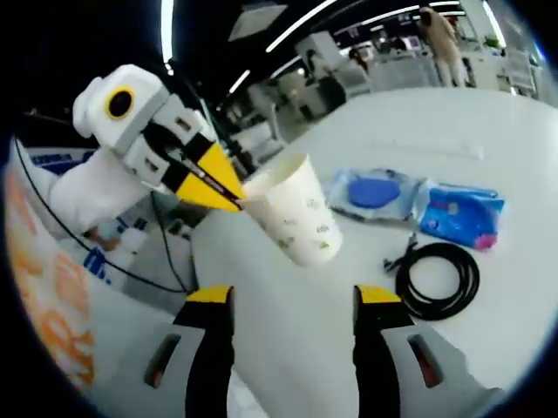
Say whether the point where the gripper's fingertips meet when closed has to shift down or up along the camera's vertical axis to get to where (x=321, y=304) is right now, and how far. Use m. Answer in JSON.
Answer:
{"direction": "down", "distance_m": 0.080}

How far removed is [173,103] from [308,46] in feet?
13.826

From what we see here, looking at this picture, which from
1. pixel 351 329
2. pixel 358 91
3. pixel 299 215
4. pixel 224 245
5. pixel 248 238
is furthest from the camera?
pixel 358 91

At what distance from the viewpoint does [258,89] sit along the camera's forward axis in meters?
3.969

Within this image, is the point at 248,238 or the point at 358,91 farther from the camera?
the point at 358,91

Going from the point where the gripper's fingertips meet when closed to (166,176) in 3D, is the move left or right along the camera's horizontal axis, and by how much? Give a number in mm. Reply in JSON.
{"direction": "left", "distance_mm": 108}

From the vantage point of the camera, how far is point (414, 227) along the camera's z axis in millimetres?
223

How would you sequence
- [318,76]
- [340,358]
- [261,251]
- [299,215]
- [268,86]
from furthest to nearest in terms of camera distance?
[268,86]
[318,76]
[261,251]
[340,358]
[299,215]

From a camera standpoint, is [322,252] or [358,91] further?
[358,91]

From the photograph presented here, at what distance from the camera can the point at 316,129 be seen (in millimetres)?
796

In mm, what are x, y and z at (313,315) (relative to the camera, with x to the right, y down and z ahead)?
(32, 149, 211)

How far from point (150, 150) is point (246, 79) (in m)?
4.904

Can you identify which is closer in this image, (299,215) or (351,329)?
(299,215)

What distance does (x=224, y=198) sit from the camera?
0.409 ft

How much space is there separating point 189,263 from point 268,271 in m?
0.319

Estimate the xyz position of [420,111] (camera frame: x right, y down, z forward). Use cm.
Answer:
(44.4, -31.3, 45.1)

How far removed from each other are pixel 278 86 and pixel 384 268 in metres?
4.740

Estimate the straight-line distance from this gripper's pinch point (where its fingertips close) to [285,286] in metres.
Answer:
0.165

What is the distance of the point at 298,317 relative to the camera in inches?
8.64

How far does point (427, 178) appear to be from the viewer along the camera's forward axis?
0.260 meters

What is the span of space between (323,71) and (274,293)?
3.634 meters

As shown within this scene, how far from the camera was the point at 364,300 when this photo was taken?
84 mm

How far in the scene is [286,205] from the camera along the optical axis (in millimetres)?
116

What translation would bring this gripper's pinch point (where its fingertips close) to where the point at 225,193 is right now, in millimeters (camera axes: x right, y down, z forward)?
(-59, -63, 4)

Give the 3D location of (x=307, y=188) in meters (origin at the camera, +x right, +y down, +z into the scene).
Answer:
(0.011, -0.010, 0.118)

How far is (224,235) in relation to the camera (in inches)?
19.80

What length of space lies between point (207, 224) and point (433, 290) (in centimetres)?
68.6
